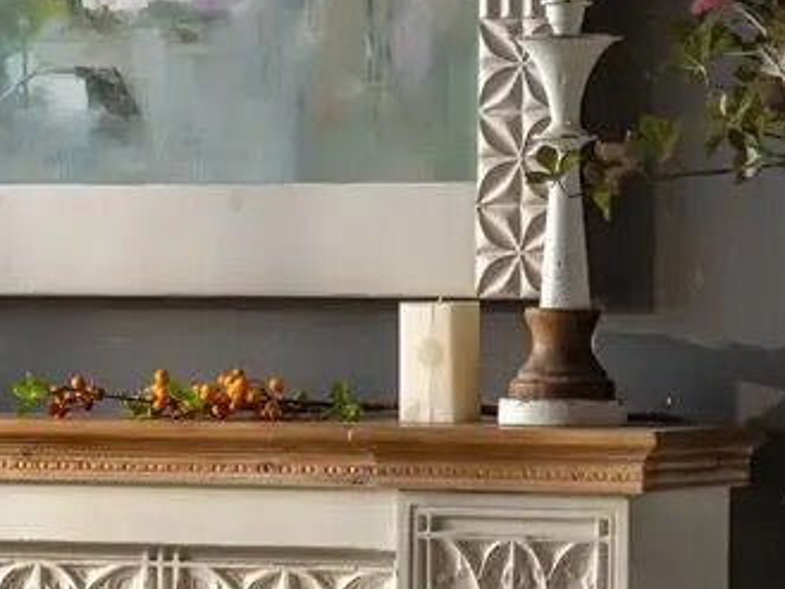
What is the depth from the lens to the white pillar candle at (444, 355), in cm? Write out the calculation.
Edge pixels: (439, 301), (439, 425)
Physical span across the view ≈ 12.9 cm
Span in pixels = 425 − 301 = 124 px
Focal length ≈ 6760 px
Distance = focal length × physical span ÷ span in pixels = 6760 × 12.9 ÷ 124 = 703.3 cm
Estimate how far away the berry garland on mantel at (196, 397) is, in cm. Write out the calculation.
Edge pixels: (15, 408), (382, 408)
Physical span across the view ≈ 38.9 cm
Span in pixels = 382 − 15 = 367 px
Distance = focal length × physical span ÷ span in pixels = 6760 × 38.9 ÷ 367 = 716.5 cm
